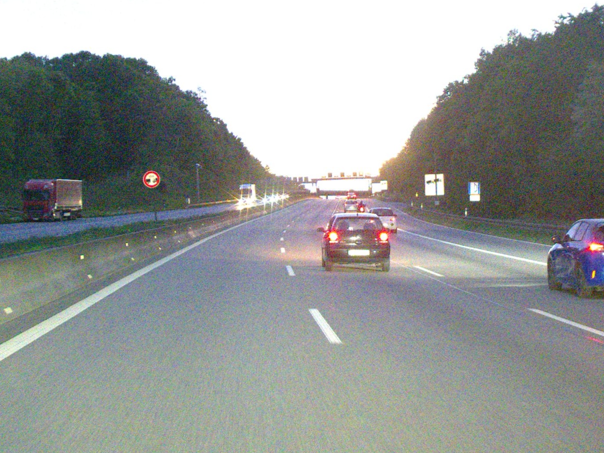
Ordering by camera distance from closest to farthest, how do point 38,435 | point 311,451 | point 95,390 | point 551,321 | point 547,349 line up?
point 311,451 → point 38,435 → point 95,390 → point 547,349 → point 551,321

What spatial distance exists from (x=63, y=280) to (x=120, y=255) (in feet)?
34.7

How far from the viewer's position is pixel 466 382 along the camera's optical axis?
13822mm

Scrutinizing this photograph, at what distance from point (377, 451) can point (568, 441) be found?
1417 millimetres

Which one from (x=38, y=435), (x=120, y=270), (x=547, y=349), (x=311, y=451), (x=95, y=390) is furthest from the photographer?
(x=120, y=270)

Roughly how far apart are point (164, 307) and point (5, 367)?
369 inches

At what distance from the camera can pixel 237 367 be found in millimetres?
14885

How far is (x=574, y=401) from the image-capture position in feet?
40.9

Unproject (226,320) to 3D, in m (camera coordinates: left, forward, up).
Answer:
(1.06, 21.18, -1.31)

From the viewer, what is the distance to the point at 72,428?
10.6 m

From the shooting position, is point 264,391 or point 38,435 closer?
point 38,435

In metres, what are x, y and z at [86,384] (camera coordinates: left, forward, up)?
(1.90, 13.30, -1.39)

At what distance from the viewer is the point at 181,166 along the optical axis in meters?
67.1

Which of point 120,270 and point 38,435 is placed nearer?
point 38,435

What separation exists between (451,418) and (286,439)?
165 centimetres

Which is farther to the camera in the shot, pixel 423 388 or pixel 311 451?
pixel 423 388

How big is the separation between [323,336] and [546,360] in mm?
3496

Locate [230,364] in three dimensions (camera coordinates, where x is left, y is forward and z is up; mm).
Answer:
(711, 15117, -1376)

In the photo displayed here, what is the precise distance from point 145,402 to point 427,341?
6413mm

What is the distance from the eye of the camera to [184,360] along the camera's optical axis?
15570 millimetres

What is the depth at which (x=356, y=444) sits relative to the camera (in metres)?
10.1

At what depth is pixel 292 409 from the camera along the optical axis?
11.9 metres

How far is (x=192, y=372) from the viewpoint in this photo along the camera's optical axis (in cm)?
1435
